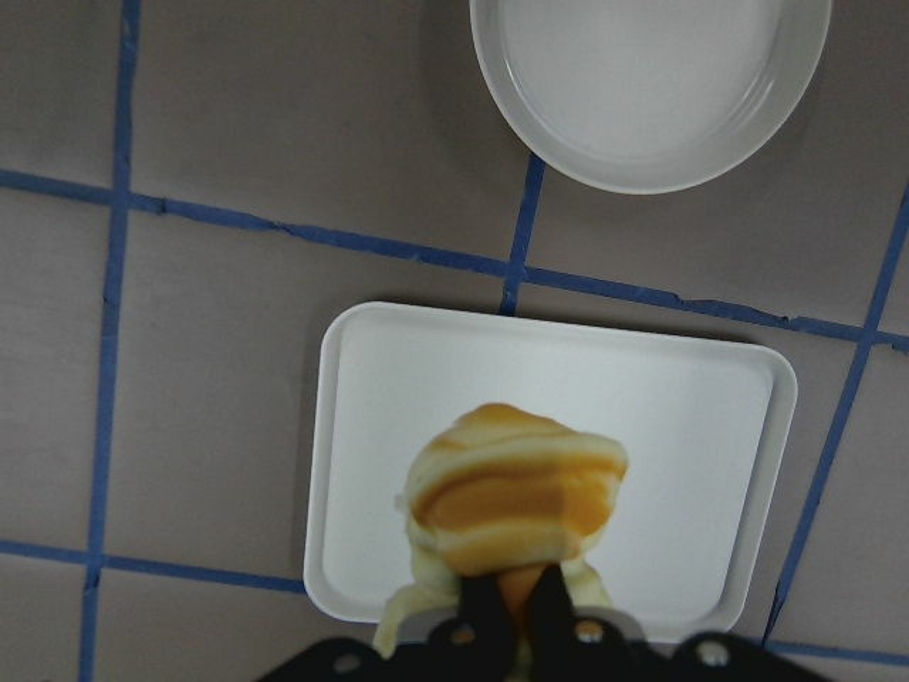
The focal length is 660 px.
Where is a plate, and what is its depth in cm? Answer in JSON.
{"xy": [635, 95], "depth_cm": 38.2}
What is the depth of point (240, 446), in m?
0.426
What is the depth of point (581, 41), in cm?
37.3
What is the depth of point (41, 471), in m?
0.423
